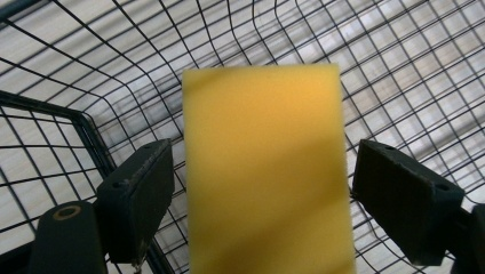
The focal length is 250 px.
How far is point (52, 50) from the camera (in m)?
0.14
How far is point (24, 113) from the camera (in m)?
0.14
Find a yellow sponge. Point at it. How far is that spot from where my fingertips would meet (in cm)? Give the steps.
Where the fingertips would meet: at (263, 153), depth ≈ 11.4 cm
Yellow sponge: at (270, 226), depth ≈ 10.0 cm
Ahead = object depth − fingertip depth = 10.0 − 11.4 = -1.4 cm
Right of the fingertips ≈ 0.2 cm
Down from the fingertips ≈ 2.9 cm
Total distance = √(ahead² + right² + down²) = √((-1.4)² + 0.2² + 2.9²) = 3.2 cm
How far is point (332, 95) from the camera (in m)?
0.10
